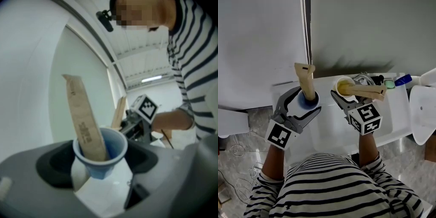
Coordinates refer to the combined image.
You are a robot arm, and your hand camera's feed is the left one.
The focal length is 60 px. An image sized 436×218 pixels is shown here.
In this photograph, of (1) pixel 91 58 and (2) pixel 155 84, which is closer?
(1) pixel 91 58

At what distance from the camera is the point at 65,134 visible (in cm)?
33.6

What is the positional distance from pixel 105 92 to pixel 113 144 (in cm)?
118.0

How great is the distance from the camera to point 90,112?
0.096 m

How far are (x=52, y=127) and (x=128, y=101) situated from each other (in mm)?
4733

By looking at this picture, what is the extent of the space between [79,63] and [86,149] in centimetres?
89.4

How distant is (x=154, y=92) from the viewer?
393.7 cm

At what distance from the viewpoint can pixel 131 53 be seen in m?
1.548

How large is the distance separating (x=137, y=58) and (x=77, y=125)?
2.860 meters

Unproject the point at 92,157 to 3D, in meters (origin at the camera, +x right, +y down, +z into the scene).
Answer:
(-0.022, 0.071, 0.078)

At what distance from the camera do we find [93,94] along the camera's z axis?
807mm

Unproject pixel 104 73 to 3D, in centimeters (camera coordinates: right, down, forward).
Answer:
(-9.9, -86.6, 142.0)

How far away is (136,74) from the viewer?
3061 millimetres

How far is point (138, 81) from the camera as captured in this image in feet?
12.256

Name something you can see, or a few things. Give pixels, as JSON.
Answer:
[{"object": "blue cup", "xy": [101, 171]}]

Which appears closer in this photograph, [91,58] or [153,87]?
[91,58]

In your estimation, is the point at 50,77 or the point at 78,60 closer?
the point at 50,77

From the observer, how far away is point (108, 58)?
1.478 meters
